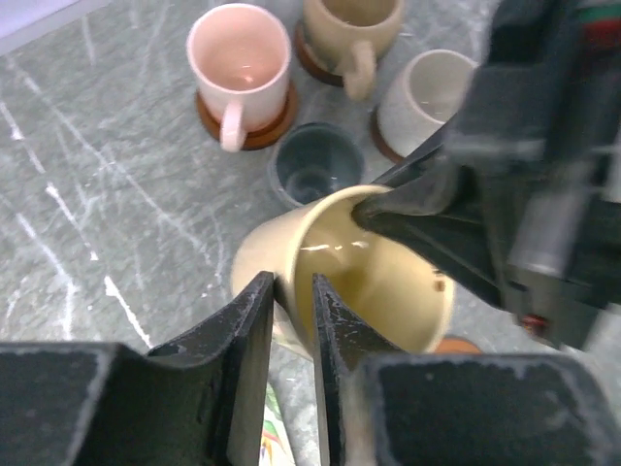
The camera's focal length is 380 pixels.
Q: Current distance from fingertips to the tan cup near x=393, y=288?
a: 66 millimeters
b: 15 millimeters
c: 31 millimeters
A: a: 66 millimeters
Q: Horizontally speaking, is the pink cup near x=238, y=46 right of the tool tip?
a: Yes
b: No
A: b: No
Q: Question for the scene: gripper goes 400 millimeters ahead in its facing direction — is the pink cup near x=238, y=46 still beyond it?
a: No
b: Yes
A: a: No
